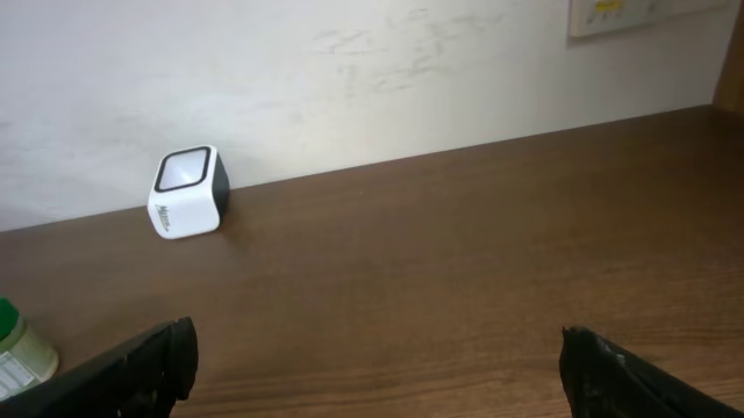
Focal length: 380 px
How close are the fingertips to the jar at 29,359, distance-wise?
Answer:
My estimate: 36.5 centimetres.
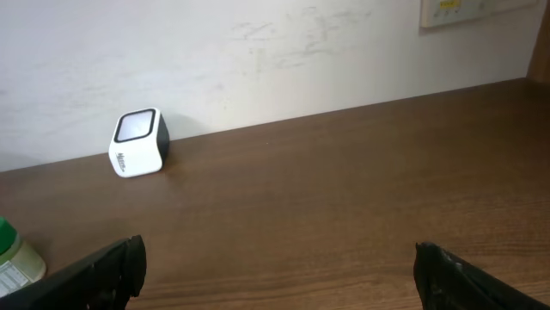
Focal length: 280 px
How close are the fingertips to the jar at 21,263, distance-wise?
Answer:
My estimate: 36.5 centimetres.
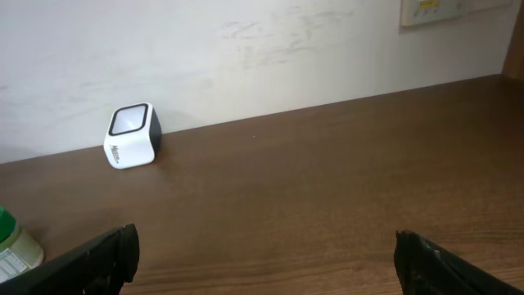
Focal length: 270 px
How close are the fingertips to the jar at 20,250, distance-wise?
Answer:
My estimate: 36.5 centimetres.
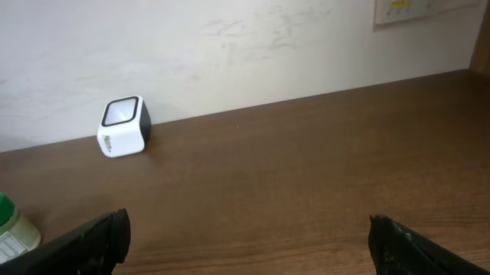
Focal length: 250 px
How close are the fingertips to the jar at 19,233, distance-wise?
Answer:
My estimate: 36.5 centimetres.
